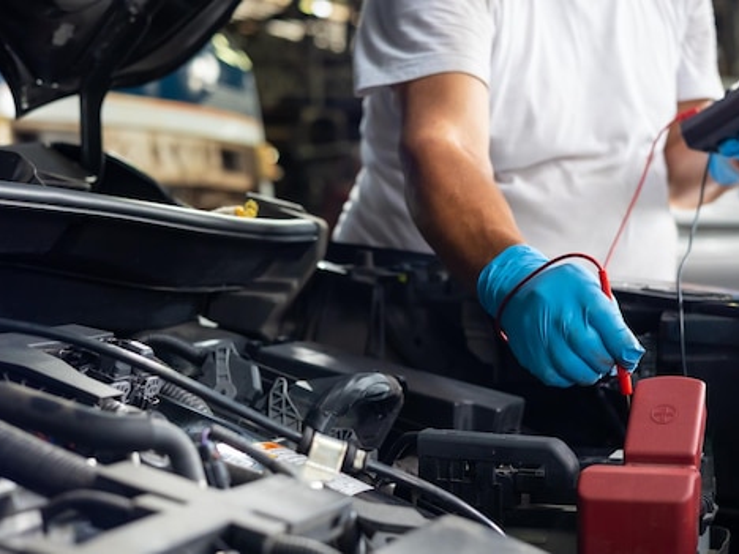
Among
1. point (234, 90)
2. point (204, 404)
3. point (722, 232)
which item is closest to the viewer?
point (204, 404)

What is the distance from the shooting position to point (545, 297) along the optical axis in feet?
4.00

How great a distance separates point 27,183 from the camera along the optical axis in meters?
1.19

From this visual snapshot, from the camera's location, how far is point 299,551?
2.35 ft

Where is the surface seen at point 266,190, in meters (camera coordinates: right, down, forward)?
(-0.53, -0.44, 5.49)

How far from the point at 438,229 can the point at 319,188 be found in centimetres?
674

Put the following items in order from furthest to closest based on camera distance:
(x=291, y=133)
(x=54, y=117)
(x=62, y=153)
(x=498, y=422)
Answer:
(x=291, y=133), (x=54, y=117), (x=62, y=153), (x=498, y=422)

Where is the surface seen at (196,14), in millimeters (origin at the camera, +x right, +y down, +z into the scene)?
(-279, -423, 1748)

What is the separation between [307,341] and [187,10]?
564 millimetres

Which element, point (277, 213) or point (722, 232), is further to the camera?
point (722, 232)

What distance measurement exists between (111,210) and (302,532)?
0.56 m

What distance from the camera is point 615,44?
1.87 m

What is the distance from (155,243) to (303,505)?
58 cm

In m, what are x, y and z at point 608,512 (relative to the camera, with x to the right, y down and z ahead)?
(0.20, 0.20, 0.90)

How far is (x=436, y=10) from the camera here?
1695 millimetres

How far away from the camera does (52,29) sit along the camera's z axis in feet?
5.31

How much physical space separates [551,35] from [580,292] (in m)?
0.78

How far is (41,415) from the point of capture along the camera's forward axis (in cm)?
83

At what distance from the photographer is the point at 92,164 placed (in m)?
1.73

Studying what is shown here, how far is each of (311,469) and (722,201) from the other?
273 cm

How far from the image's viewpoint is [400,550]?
767 mm

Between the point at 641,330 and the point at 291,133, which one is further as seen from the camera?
the point at 291,133

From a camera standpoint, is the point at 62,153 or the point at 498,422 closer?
the point at 498,422
